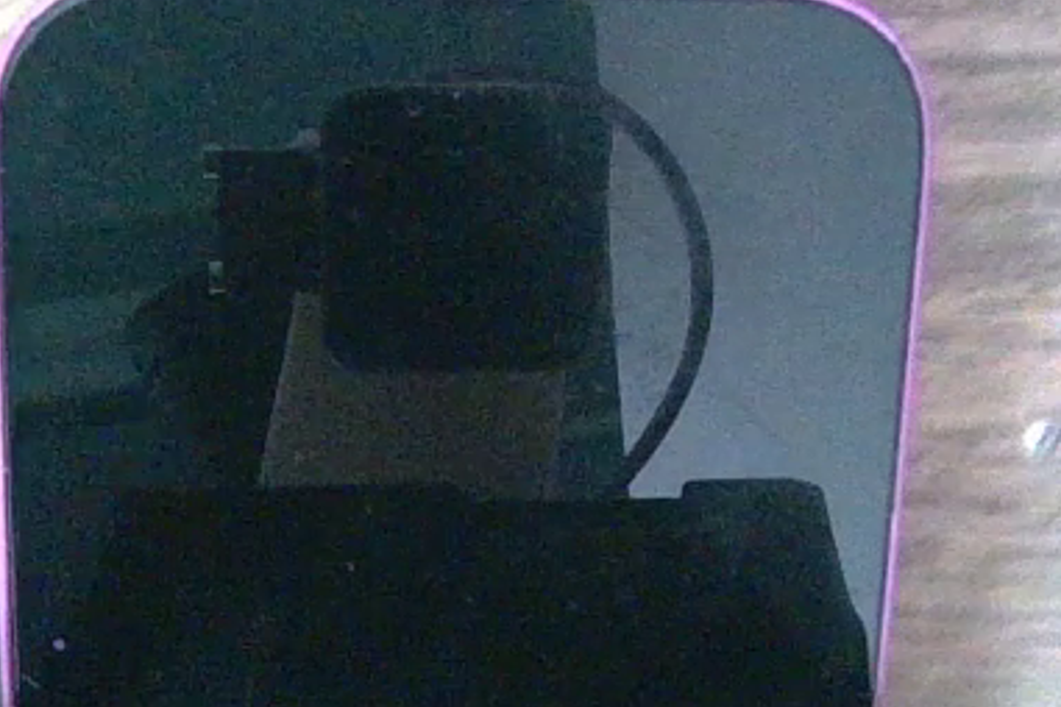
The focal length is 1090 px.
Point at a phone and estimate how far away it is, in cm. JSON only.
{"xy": [460, 313], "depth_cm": 8.2}
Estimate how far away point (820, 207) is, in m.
0.080
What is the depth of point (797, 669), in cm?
8.4
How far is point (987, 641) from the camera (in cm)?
9.7
